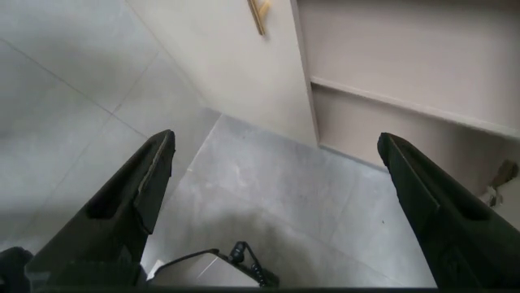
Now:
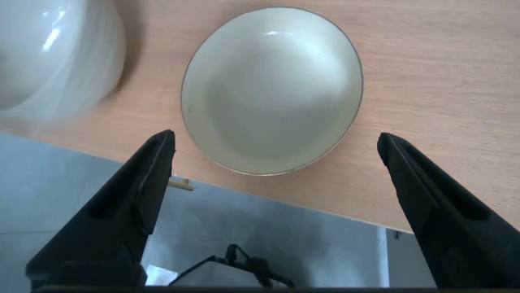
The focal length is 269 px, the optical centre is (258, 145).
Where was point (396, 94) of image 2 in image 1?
out of view
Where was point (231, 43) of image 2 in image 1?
out of view
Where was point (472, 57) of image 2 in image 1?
out of view
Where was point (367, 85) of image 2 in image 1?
out of view
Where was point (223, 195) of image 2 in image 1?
[271, 147]
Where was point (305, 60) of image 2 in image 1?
out of view
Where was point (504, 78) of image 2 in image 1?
out of view
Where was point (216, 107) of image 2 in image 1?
out of view
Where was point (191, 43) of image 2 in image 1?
out of view
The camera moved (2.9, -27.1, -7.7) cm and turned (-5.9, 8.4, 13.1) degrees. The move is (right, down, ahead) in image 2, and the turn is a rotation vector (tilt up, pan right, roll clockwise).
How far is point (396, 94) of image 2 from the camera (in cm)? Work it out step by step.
Match in image 1: out of view, so can't triangulate
Estimated depth ≈ 19.8 cm
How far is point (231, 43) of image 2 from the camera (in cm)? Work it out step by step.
Match in image 1: out of view, so can't triangulate
Estimated depth ≈ 22.7 cm
